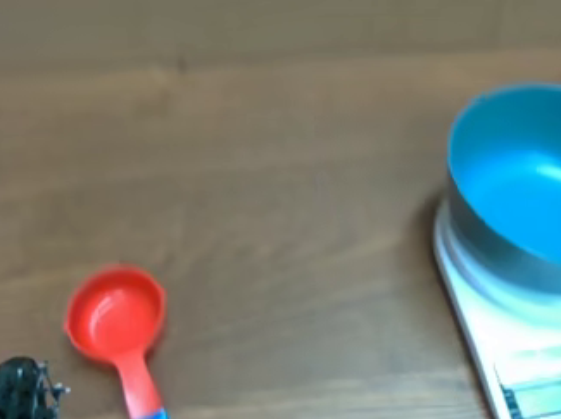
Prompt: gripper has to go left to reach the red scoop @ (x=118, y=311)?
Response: Yes.

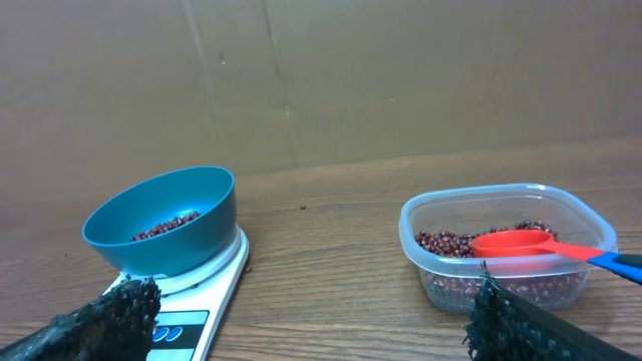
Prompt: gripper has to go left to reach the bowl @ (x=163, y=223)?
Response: Yes.

